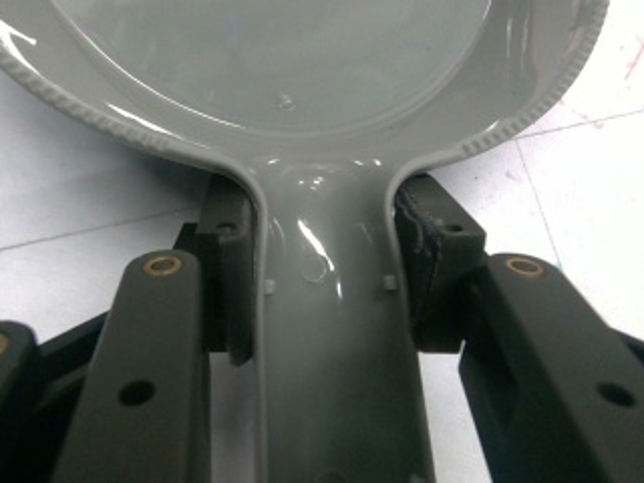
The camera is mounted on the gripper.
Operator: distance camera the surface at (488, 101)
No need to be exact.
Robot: Around 5 inches.
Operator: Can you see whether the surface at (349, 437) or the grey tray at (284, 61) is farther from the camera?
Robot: The grey tray at (284, 61).
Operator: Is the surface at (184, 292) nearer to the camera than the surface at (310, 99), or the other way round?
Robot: The surface at (184, 292).
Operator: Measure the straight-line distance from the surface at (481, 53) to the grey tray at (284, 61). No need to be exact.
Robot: Around 2 inches.
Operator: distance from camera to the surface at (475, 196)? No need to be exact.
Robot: Around 5 inches.
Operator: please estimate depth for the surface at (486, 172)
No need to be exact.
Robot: Around 5 inches.
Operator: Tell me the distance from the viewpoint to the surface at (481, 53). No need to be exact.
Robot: Around 5 inches.
